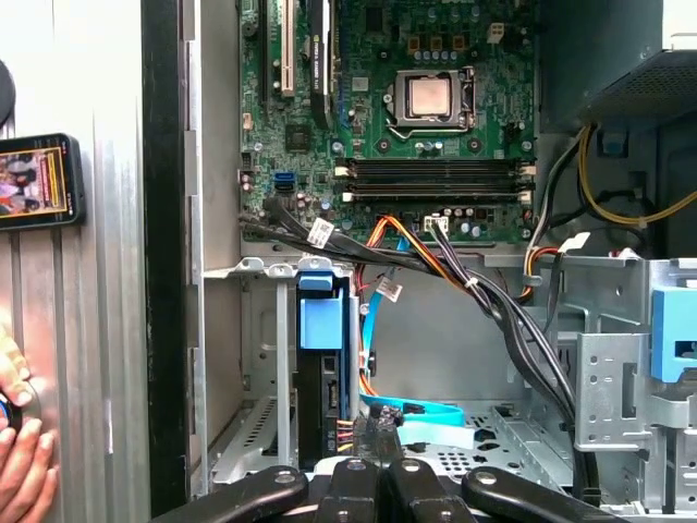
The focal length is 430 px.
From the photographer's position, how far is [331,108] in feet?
1.031

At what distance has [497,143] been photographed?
1.168 feet

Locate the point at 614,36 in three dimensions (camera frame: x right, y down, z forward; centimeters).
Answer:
(15.9, -13.7, 25.5)

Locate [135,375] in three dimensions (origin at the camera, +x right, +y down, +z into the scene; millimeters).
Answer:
(-194, 99, 389)

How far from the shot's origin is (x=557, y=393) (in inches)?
9.94

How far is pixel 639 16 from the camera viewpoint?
231mm

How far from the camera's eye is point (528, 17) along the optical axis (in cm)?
35.0

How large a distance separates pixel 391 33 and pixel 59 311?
1.242 feet

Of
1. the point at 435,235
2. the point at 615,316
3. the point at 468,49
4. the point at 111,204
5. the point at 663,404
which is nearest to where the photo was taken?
the point at 663,404

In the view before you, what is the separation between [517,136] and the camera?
13.97 inches

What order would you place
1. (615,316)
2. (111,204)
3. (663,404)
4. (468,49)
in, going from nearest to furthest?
(663,404) < (615,316) < (468,49) < (111,204)

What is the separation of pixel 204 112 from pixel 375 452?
24.1 centimetres

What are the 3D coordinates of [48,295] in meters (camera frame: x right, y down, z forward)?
(-0.272, 0.027, 0.386)

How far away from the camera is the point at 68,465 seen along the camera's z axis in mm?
394

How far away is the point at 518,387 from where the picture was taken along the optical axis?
38.3 centimetres

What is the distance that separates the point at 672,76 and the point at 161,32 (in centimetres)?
27.8

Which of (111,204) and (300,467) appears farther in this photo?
(111,204)

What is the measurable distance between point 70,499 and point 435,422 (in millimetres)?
394

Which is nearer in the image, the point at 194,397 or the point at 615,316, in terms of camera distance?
the point at 194,397

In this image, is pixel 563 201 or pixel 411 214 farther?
pixel 563 201

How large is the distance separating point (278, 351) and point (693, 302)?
0.206 m

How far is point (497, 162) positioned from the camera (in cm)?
35.0
